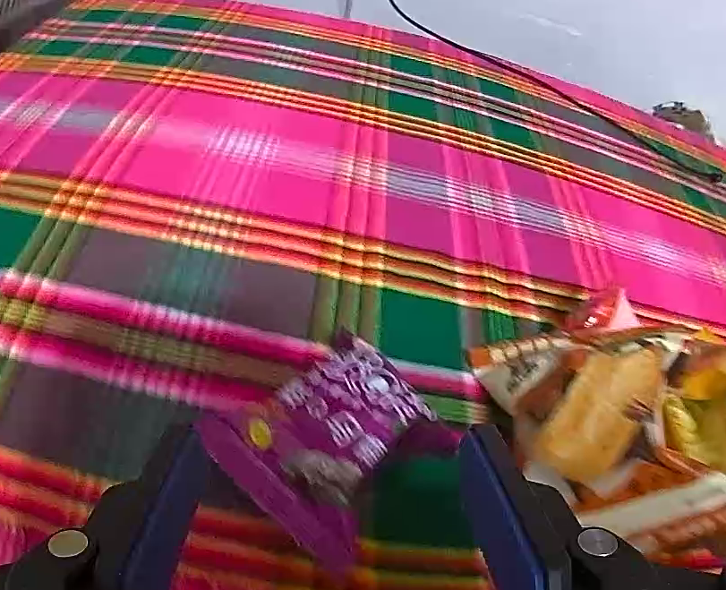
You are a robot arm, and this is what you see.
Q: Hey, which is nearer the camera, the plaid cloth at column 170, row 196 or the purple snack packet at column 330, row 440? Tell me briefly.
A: the purple snack packet
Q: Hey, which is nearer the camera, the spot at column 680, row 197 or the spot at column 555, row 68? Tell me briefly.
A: the spot at column 680, row 197
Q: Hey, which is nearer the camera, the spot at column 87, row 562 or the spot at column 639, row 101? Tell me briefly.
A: the spot at column 87, row 562
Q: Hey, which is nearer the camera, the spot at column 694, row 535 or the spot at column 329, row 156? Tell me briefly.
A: the spot at column 694, row 535
